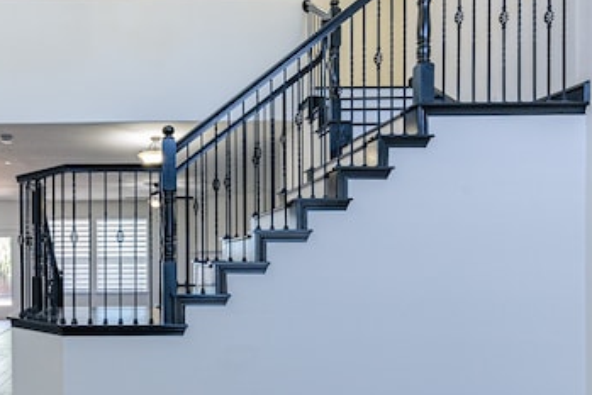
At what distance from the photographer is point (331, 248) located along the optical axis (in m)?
3.46

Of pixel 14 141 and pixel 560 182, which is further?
pixel 14 141

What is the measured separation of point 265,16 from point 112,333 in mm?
3412

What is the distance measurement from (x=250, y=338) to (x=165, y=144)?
1284mm

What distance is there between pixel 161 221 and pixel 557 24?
2856 millimetres

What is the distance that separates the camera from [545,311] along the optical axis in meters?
3.59

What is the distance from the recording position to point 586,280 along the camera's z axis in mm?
3607

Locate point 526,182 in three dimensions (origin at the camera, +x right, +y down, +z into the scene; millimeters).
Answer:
(1374, -91, 3621)

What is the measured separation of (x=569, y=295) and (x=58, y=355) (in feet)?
10.2

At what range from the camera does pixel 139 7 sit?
16.9 feet

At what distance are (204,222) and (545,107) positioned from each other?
2198 mm

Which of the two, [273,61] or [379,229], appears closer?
[379,229]

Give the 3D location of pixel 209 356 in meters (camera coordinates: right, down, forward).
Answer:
(-0.53, 0.97, 3.34)

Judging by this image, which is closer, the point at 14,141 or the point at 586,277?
the point at 586,277

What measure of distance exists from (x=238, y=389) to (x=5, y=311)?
10609mm

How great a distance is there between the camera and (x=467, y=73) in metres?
5.14

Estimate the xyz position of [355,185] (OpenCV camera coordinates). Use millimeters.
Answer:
(344, -71, 3490)

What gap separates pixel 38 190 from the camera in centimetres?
365

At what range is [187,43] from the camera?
17.1 feet

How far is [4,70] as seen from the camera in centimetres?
492

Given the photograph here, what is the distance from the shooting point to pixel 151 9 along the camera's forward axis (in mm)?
5156
